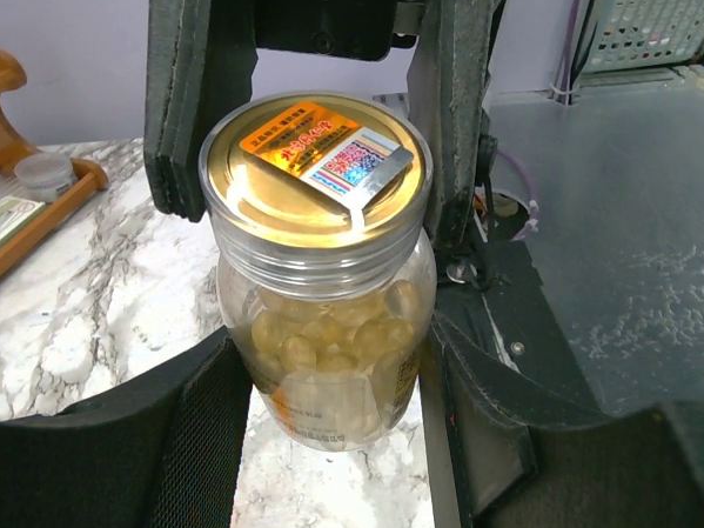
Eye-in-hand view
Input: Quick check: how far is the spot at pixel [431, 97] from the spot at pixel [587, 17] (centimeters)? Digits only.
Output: 71
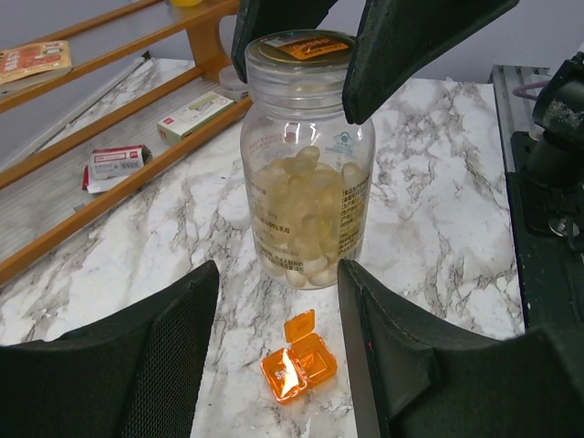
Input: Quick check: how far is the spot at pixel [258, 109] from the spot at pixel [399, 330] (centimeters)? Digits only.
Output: 8
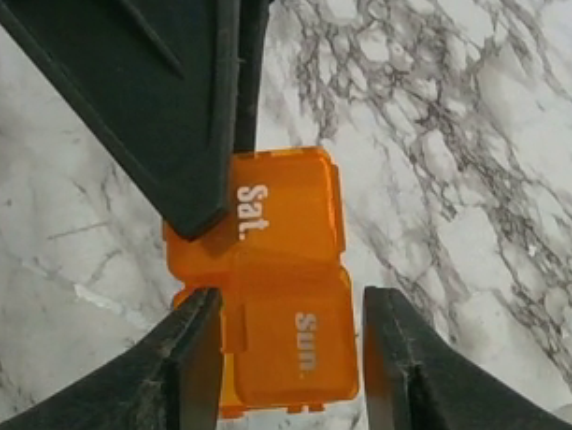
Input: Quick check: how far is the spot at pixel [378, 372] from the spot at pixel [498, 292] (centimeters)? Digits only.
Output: 33
